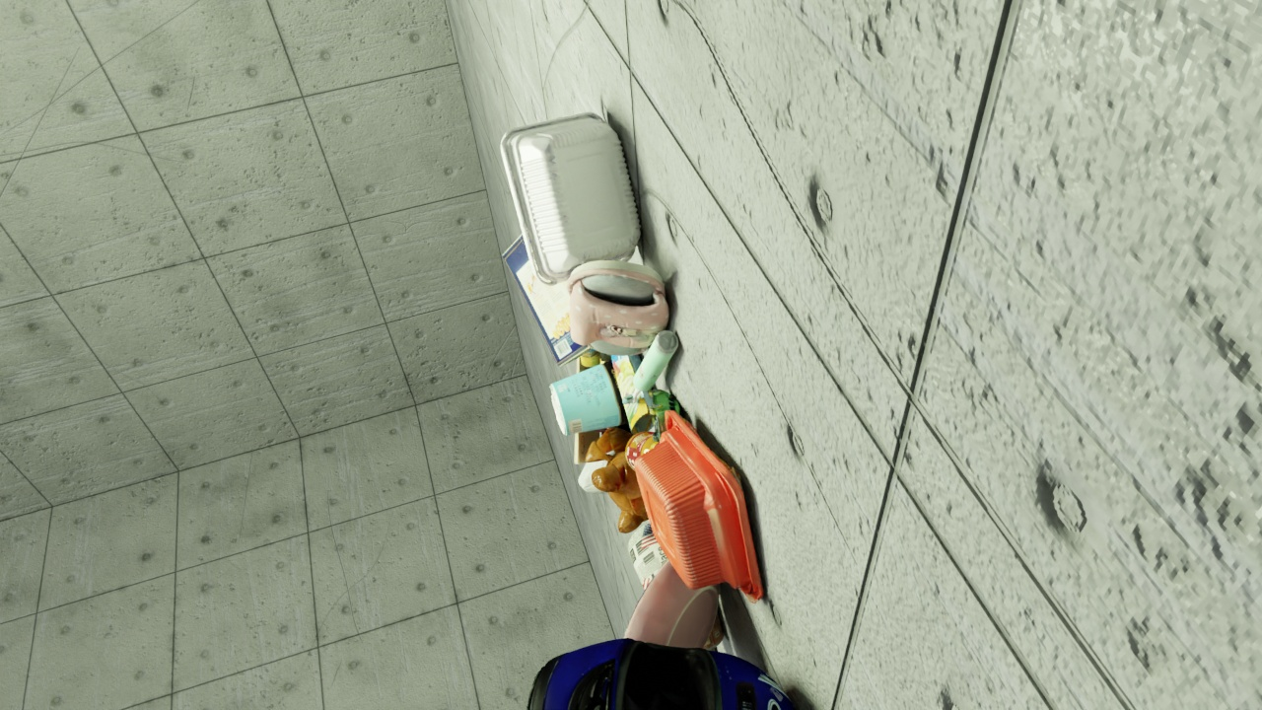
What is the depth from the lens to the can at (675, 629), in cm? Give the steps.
Edges: (707, 587), (707, 649)
Real span parallel to the image plane ≈ 8.0 cm
Span in pixels = 649 - 587 = 62 px
Focal length ≈ 900 px
Depth = focal length · real span / span in pixels = 900 · 8.0 / 62 = 116.1 cm
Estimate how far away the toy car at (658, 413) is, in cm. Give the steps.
Edges: (656, 388), (658, 442)
Real span parallel to the image plane ≈ 6.2 cm
Span in pixels = √((658 - 656)² + (442 - 388)²) = 54 px
Depth = focal length · real span / span in pixels = 900 · 6.2 / 54 = 103.3 cm
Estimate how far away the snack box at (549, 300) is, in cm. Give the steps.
Edges: (517, 238), (578, 356)
Real span parallel to the image plane ≈ 17.9 cm
Span in pixels = √((578 - 517)² + (356 - 238)²) = 133 px
Depth = focal length · real span / span in pixels = 900 · 17.9 / 133 = 121.1 cm
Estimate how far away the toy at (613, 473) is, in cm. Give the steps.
Edges: (607, 428), (626, 533)
Real span parallel to the image plane ≈ 15.9 cm
Span in pixels = √((626 - 607)² + (533 - 428)²) = 107 px
Depth = focal length · real span / span in pixels = 900 · 15.9 / 107 = 133.7 cm
